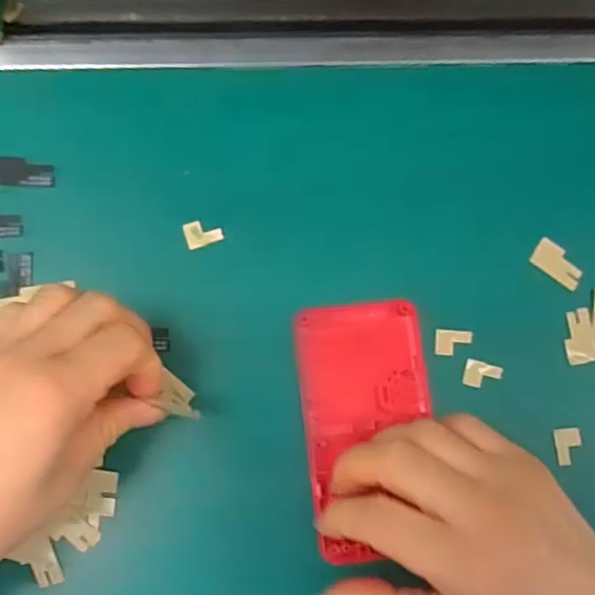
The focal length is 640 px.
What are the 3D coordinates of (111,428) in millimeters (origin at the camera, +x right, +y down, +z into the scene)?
(-76, 54, 252)

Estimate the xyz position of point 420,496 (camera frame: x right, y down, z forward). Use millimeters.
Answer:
(46, 77, 242)

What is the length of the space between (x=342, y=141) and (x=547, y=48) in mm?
121

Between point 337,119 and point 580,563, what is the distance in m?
0.237

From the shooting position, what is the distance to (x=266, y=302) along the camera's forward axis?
342mm

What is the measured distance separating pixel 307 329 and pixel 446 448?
9.6 centimetres

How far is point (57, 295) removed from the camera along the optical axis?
25.3 centimetres

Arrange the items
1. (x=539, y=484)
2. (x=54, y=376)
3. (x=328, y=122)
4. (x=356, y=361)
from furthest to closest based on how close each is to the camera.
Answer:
(x=328, y=122), (x=356, y=361), (x=539, y=484), (x=54, y=376)

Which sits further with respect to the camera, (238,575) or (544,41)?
(544,41)

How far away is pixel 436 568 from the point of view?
0.769 ft

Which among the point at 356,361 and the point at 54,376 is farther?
the point at 356,361

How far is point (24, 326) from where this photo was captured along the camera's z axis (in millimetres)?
242

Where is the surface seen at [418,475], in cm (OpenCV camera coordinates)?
(4.6, 7.0, 24.6)

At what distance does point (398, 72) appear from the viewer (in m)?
0.347

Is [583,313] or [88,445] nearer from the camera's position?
[88,445]

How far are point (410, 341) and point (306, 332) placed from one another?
2.02 inches

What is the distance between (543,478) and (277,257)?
0.167 m

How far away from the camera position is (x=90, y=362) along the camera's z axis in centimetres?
22.8

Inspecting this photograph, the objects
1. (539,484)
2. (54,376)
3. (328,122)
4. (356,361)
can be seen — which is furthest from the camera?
(328,122)

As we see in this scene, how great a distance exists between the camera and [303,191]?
13.64 inches

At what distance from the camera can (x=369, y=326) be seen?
1.049 ft

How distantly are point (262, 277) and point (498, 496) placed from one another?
0.537 feet

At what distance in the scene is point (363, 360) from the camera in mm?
316
